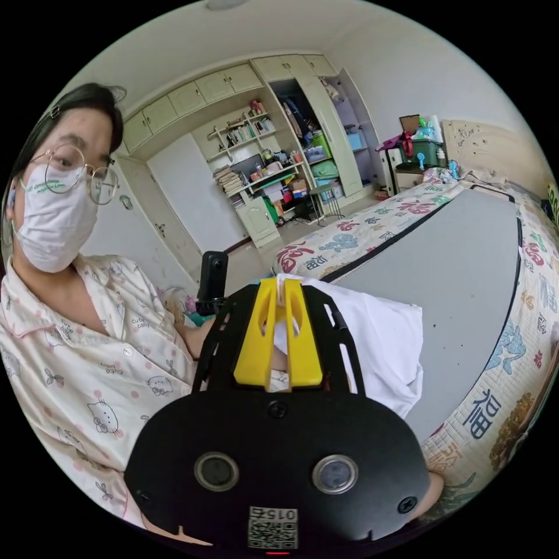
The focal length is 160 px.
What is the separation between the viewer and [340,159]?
2628 millimetres

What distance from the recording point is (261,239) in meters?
3.146

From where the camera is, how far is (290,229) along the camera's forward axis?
10.825 feet

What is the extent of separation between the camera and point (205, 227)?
3.362 m

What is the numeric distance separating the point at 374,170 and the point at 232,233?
3688 mm

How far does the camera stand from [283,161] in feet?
9.034

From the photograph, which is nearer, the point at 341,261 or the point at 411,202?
the point at 341,261

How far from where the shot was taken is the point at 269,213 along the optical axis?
2.974 meters

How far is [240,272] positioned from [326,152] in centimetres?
291.5

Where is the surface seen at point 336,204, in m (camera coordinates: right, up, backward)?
(1.226, 1.643, -3.071)

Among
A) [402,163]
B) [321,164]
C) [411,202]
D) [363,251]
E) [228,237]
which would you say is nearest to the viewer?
[363,251]

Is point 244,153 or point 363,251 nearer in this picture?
point 363,251

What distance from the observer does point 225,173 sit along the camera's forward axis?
245.8 centimetres

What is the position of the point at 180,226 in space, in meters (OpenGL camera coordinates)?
(-2.112, 1.256, -3.110)

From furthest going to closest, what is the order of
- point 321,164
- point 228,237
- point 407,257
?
point 228,237, point 321,164, point 407,257

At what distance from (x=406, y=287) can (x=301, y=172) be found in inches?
126.68

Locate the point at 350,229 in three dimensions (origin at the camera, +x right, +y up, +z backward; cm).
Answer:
(45.1, 33.8, -92.9)

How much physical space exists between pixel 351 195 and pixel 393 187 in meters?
1.008

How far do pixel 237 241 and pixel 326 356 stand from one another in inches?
151.29

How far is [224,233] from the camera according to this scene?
3546mm

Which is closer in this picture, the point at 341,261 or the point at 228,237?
the point at 341,261

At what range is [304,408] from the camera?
0.044 meters

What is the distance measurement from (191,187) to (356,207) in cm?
346.7
